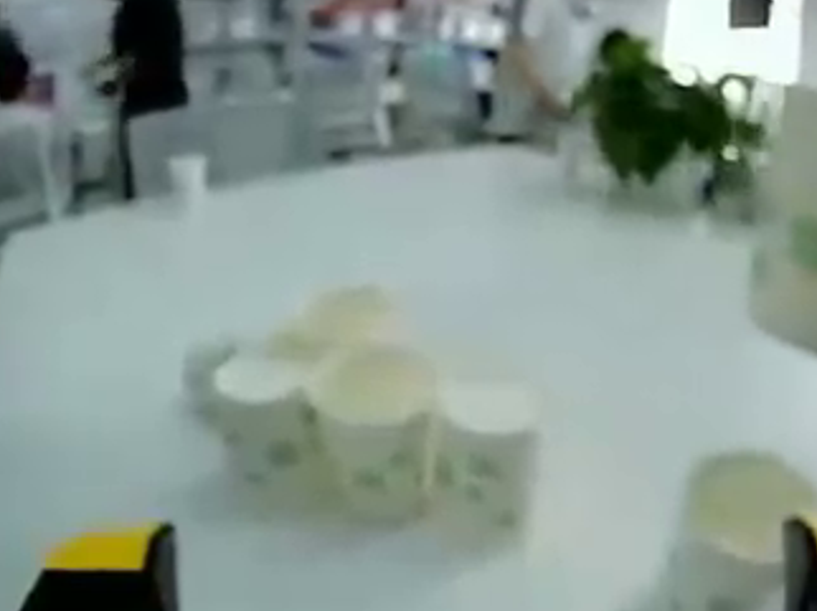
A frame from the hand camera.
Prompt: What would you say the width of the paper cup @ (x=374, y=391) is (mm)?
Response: 55 millimeters

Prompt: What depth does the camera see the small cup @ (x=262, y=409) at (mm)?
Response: 261 millimeters

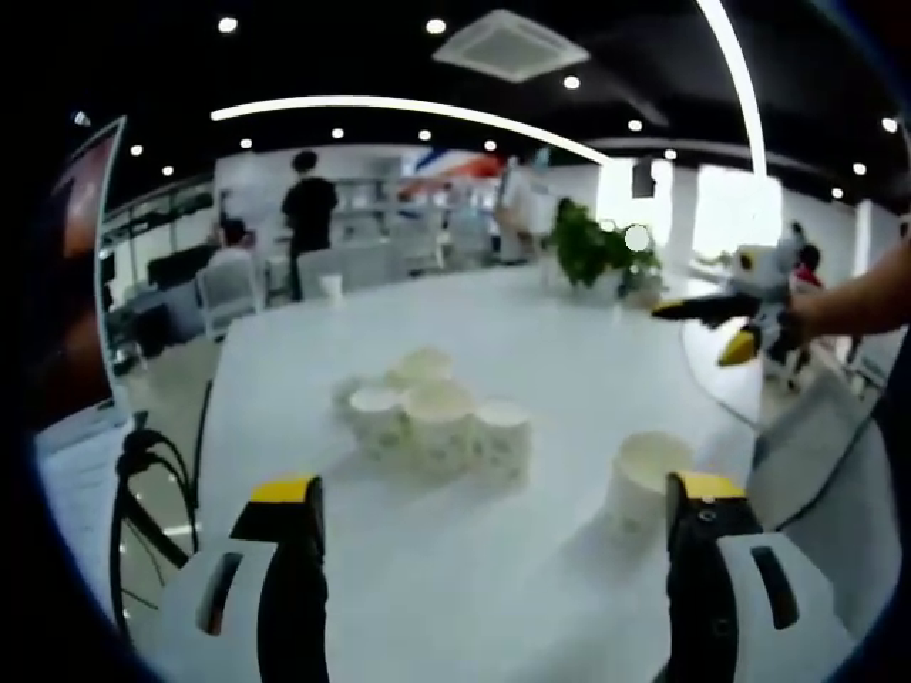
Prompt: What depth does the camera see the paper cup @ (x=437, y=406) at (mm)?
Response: 281 millimeters

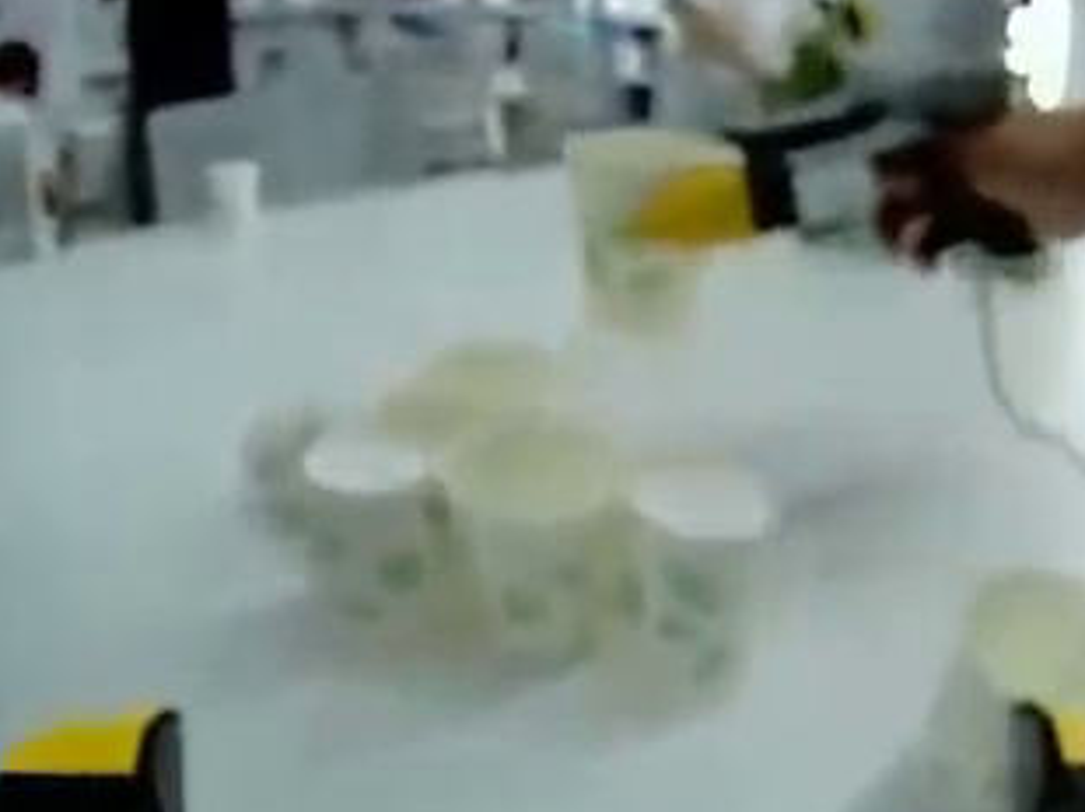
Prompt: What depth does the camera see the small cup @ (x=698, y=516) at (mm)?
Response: 262 millimeters

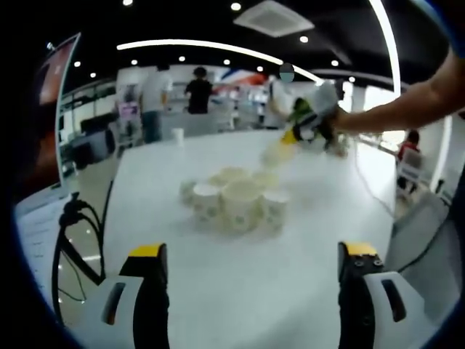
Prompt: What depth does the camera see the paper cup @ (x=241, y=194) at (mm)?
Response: 278 millimeters

